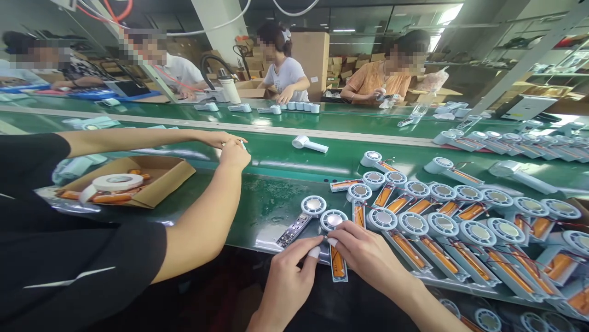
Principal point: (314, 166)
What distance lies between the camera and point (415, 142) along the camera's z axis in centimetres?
67.7

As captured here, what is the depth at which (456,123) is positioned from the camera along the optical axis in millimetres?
930

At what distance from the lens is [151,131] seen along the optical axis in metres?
0.473

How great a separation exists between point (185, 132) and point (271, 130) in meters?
0.362

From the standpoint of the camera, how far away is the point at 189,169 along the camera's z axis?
18.80 inches

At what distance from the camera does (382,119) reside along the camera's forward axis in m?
1.148

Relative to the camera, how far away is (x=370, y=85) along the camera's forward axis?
1.017m

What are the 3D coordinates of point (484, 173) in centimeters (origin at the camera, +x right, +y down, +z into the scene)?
(63.4, 3.6, 54.3)

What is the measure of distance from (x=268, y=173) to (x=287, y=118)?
0.746 meters

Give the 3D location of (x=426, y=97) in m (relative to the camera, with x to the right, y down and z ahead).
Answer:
(0.719, -0.573, 0.928)

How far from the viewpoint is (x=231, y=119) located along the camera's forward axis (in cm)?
126.8

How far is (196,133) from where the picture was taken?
0.510 meters

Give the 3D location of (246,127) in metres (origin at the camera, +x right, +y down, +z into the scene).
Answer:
(-0.341, -0.255, 0.735)

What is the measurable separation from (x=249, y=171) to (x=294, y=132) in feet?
1.133

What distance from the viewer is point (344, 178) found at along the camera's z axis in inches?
19.12

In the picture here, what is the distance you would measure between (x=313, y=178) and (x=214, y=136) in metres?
0.410
